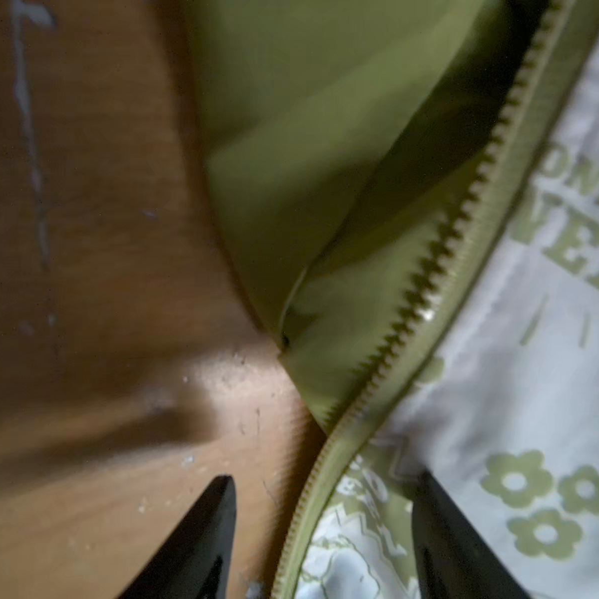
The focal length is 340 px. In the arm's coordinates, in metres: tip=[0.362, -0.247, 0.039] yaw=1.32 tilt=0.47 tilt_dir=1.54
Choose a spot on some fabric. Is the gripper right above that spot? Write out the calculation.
Fabric: pixel (593, 415)
Where the gripper would land: (282, 434)
Offset right in the picture ~ 0.051 m
Offset up in the picture ~ 0.033 m
Picture right, in the arm's axes = (cos(yaw), sin(yaw)) = (cos(1.32), sin(1.32)) = (0.248, 0.969)
Picture up, in the arm's axes = (-sin(yaw), cos(yaw)) = (-0.969, 0.248)
Move = offset right * picture right + offset up * picture up = 0.051 * (0.248, 0.969) + 0.033 * (-0.969, 0.248) = (-0.019, 0.058) m
Target = tip + move = (0.362, -0.247) + (-0.019, 0.058) = (0.343, -0.189) m
Distance to move = sqrt((-0.019)**2 + 0.058**2) = 0.061 m
Lined up (within 0.02 m)? 0.061 >= 0.02, so no
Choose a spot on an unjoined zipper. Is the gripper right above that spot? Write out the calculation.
Unjoined zipper: pixel (570, 23)
Where the gripper would land: (282, 434)
Offset right in the picture ~ 0.035 m
Offset up in the picture ~ 0.103 m
Picture right, in the arm's axes = (cos(yaw), sin(yaw)) = (cos(1.32), sin(1.32)) = (0.248, 0.969)
Picture up, in the arm's axes = (-sin(yaw), cos(yaw)) = (-0.969, 0.248)
Move = offset right * picture right + offset up * picture up = 0.035 * (0.248, 0.969) + 0.103 * (-0.969, 0.248) = (-0.091, 0.059) m
Target = tip + move = (0.362, -0.247) + (-0.091, 0.059) = (0.271, -0.188) m
Distance to move = sqrt((-0.091)**2 + 0.059**2) = 0.108 m
Lined up (within 0.02 m)? 0.108 >= 0.02, so no
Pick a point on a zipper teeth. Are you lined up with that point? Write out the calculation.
Zipper teeth: pixel (453, 231)
Where the gripper would land: (282, 434)
Offset right in the picture ~ 0.021 m
Offset up in the picture ~ 0.070 m
Picture right, in the arm's axes = (cos(yaw), sin(yaw)) = (cos(1.32), sin(1.32)) = (0.248, 0.969)
Picture up, in the arm's axes = (-sin(yaw), cos(yaw)) = (-0.969, 0.248)
Move = offset right * picture right + offset up * picture up = 0.021 * (0.248, 0.969) + 0.070 * (-0.969, 0.248) = (-0.063, 0.038) m
Target = tip + move = (0.362, -0.247) + (-0.063, 0.038) = (0.299, -0.209) m
Distance to move = sqrt((-0.063)**2 + 0.038**2) = 0.074 m
Lined up (within 0.02 m)? 0.074 >= 0.02, so no
